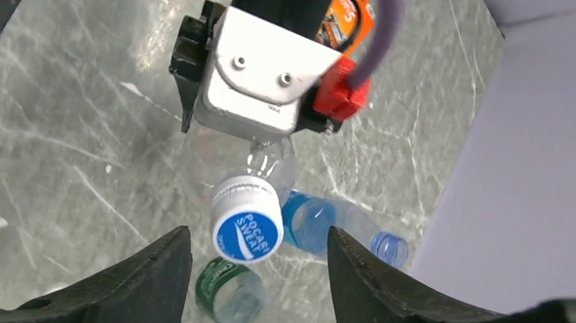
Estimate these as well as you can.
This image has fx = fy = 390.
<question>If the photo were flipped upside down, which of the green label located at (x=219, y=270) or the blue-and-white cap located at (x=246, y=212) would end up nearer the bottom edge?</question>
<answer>the blue-and-white cap</answer>
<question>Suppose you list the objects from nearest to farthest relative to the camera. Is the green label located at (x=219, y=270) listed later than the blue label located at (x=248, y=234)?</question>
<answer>yes</answer>
